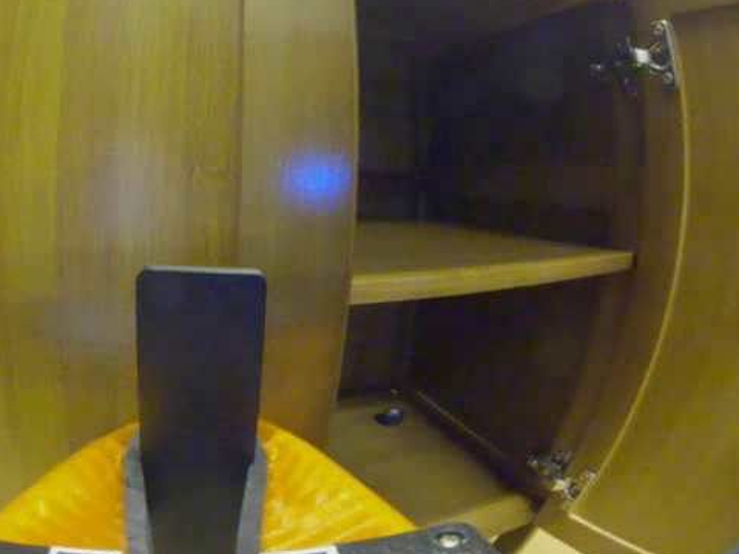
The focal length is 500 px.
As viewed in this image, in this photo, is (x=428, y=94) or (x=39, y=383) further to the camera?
(x=428, y=94)

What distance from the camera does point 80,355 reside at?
14.5 centimetres

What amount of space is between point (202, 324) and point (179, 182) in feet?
0.19

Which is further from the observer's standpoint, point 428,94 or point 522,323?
point 428,94

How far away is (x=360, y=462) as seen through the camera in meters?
0.53

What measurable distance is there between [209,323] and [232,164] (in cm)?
6.2

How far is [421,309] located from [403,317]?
0.03 m

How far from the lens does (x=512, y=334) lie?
48.9 cm

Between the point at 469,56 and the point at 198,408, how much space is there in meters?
0.52

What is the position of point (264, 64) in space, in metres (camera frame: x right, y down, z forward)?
(-0.029, -0.074, 0.136)

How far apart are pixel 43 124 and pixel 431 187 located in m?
0.53

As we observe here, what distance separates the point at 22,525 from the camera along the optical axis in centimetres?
7.5

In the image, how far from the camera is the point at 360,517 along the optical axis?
9.8 centimetres

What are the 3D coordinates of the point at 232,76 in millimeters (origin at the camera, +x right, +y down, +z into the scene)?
(-40, -70, 136)

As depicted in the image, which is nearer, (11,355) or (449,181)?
(11,355)

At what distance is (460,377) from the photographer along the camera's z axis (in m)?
0.57

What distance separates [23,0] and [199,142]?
0.09m

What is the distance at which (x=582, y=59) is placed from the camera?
1.177 ft

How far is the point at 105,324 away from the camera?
0.473 ft

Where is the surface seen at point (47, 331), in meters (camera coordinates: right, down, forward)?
(-0.105, 0.025, 0.140)

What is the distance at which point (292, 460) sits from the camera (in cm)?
12.3

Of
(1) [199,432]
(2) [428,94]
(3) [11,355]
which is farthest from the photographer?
(2) [428,94]

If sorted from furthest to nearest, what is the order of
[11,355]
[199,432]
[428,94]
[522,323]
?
[428,94]
[522,323]
[11,355]
[199,432]
